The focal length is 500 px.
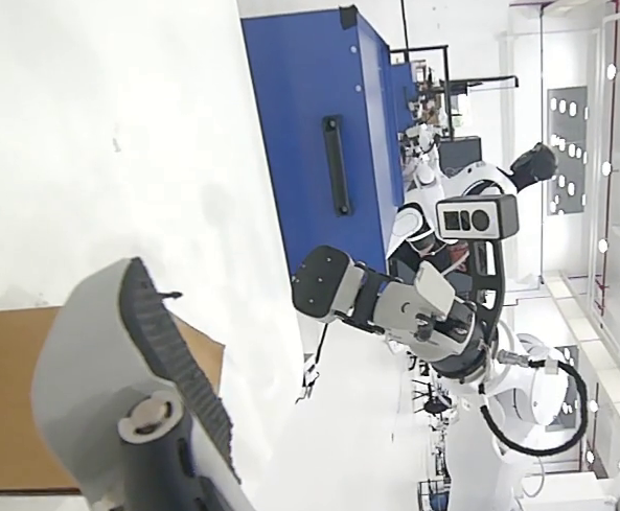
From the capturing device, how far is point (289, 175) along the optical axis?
0.737 metres

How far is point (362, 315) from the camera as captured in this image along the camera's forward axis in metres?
0.385

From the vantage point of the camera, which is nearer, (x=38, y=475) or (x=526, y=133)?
(x=38, y=475)

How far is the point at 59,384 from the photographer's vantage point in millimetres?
88

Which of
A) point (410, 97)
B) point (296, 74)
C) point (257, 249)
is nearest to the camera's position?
point (257, 249)

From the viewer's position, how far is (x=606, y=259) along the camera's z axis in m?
6.719

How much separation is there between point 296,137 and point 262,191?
0.395ft

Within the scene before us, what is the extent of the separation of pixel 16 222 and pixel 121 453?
247 millimetres

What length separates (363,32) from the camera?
0.727 m

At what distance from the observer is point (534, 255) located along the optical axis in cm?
683.9

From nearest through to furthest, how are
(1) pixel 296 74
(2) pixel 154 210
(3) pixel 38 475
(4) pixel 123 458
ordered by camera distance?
1. (4) pixel 123 458
2. (3) pixel 38 475
3. (2) pixel 154 210
4. (1) pixel 296 74

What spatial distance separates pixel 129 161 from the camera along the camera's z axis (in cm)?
39.2

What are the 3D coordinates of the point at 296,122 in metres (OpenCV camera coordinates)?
(-0.017, -0.181, 0.716)

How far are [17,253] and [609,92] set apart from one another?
7.874 metres

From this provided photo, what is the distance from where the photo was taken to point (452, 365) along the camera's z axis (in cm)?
39.6

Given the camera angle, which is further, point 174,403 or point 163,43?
point 163,43

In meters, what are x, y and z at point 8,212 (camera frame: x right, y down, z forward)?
(-0.149, -0.021, 0.288)

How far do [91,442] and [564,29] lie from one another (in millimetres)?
7853

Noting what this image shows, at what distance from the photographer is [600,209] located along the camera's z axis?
6.660 m

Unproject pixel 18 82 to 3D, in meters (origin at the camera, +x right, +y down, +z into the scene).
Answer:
(-0.152, -0.091, 0.302)

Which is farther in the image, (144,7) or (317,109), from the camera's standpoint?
(317,109)

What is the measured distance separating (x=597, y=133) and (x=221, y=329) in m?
7.514

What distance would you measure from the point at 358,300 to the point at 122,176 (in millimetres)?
185
